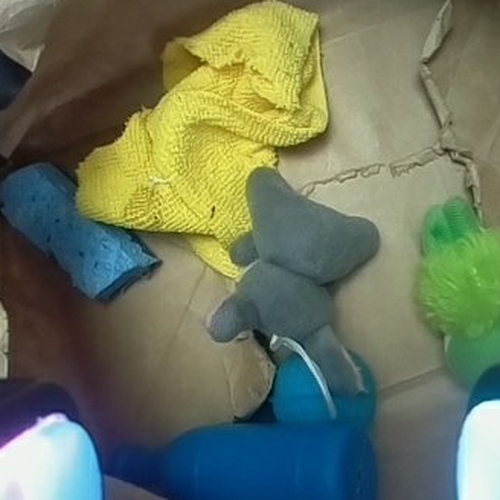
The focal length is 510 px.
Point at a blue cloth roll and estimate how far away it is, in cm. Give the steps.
Location: (78, 235)
Endpoints: (11, 172), (130, 284)
Apparent size = √((130 − 11)² + (284 − 172)²) = 163 px
Actual size ≈ 6.8 cm
Distance from the camera = focal length × actual size ÷ apparent size = 510 × 6.8 ÷ 163 = 21.3 cm
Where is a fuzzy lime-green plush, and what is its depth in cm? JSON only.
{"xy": [474, 287], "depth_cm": 17.9}
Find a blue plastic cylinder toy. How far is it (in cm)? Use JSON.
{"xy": [264, 468], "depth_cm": 16.0}
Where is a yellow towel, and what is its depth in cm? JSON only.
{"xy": [218, 128], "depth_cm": 20.5}
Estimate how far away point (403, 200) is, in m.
0.215
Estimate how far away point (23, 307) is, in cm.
21.5
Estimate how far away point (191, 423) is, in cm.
21.3
